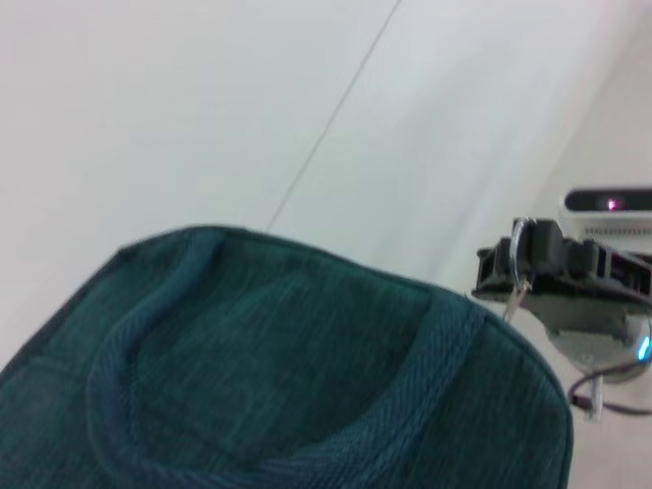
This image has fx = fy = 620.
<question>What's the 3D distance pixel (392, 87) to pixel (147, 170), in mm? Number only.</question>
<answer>346</answer>
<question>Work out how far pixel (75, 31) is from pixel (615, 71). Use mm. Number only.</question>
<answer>1527</answer>
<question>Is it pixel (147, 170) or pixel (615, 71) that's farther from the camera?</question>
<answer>pixel (615, 71)</answer>
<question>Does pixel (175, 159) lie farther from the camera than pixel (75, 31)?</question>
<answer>yes</answer>
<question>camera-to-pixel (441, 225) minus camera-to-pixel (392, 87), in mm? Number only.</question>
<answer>366</answer>
